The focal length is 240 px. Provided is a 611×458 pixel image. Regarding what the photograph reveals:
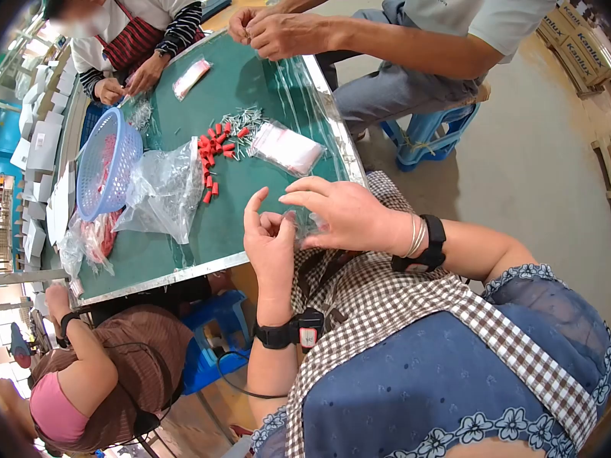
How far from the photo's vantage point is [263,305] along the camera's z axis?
300 millimetres

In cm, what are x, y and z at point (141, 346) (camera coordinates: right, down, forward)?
(-49.8, 35.5, 51.1)

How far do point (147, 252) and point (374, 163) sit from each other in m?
1.00

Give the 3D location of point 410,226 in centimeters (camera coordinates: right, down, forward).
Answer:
(13.3, -0.3, 27.8)

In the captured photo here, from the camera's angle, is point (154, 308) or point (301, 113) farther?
point (154, 308)

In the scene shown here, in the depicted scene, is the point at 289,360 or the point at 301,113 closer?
the point at 289,360

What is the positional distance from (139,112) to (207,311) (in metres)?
0.79

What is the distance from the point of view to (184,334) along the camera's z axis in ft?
2.10

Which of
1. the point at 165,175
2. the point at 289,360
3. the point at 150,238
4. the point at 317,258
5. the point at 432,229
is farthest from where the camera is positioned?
the point at 317,258

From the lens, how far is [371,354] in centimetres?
19.0

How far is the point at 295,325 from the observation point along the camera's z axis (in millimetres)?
315

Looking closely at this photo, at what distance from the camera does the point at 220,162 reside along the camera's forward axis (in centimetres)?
41.0

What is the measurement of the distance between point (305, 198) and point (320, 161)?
0.413 feet

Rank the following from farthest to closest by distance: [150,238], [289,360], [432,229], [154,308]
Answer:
1. [154,308]
2. [150,238]
3. [289,360]
4. [432,229]

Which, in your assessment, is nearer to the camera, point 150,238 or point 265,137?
point 265,137

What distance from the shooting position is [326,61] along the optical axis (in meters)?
0.65

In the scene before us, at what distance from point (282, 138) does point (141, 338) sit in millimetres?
660

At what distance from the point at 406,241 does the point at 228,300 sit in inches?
36.77

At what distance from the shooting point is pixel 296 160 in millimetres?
354

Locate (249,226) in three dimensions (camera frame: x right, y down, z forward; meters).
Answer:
(-0.072, -0.003, 0.299)

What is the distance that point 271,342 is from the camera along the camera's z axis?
29.6 centimetres

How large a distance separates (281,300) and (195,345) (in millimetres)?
683

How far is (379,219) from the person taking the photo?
0.28 meters
